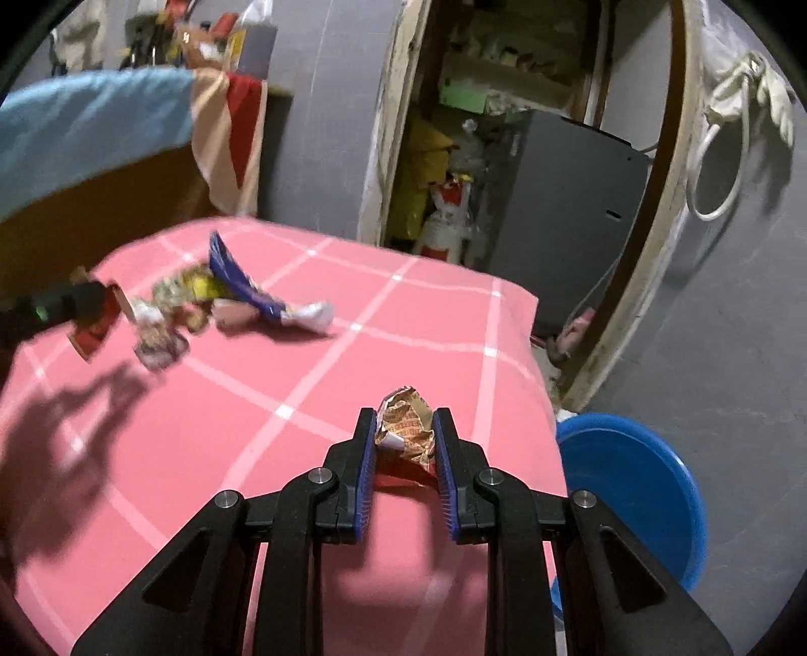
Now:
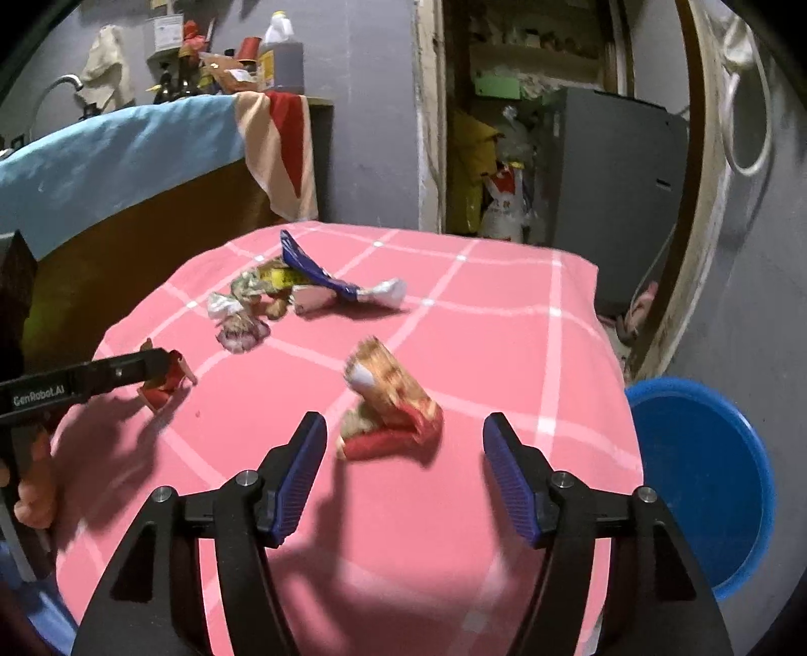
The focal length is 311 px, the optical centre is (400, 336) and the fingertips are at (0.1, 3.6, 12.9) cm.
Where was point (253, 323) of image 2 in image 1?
[171, 339]
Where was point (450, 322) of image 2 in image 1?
[377, 352]
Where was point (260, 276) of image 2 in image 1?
[184, 282]
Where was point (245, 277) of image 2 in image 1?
[167, 284]
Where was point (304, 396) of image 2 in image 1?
[220, 433]
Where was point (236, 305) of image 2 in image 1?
[156, 314]
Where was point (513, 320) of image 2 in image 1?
[444, 356]
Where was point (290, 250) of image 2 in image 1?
[218, 257]
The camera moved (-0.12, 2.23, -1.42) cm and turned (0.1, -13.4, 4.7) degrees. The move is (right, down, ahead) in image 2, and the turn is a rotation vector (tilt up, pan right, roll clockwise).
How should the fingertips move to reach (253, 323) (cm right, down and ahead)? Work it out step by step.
Same point in image 1: (171, 339)
Lens distortion: too large to triangulate
Depth: about 21.2 cm
Right of the camera: about -10.9 cm
Down from the camera: about -1.0 cm
Offset = (right, down, depth) - fingertips = (-10.9, -1.0, 21.2) - (0.1, 3.6, 12.9) = (-11.0, -4.6, 8.3) cm
Would closing now pinch that exact spot? no
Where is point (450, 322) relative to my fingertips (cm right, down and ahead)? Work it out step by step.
Same point in image 1: (377, 352)
Lens distortion: small
With the camera's turn undone = (377, 352) rotated by (-0.1, 13.4, -4.7) degrees = (452, 352)
Parallax in y = 352 - 322 = 30 px
Pixels from centre = 352 - 336 = 16 px
Depth = (focal length * move down - pixels from centre * move ahead) / parallax = (311 * 2.23 - 16 * (-1.42)) / 30 = (693.53 - (-22.72)) / 30 = 716.25 / 30 = 23.9 cm
Right of the camera = (x - centre x) * depth / focal length = (450 - 400) * 23.9 / 311 = 3.8 cm
Down from the camera = (y - centre y) * depth / focal length = (322 - 336) * 23.9 / 311 = -1.1 cm
Offset = (right, down, depth) - fingertips = (3.8, -1.1, 23.9) - (0.1, 3.6, 12.9) = (3.7, -4.7, 11.0) cm
Would closing now pinch that exact spot? no
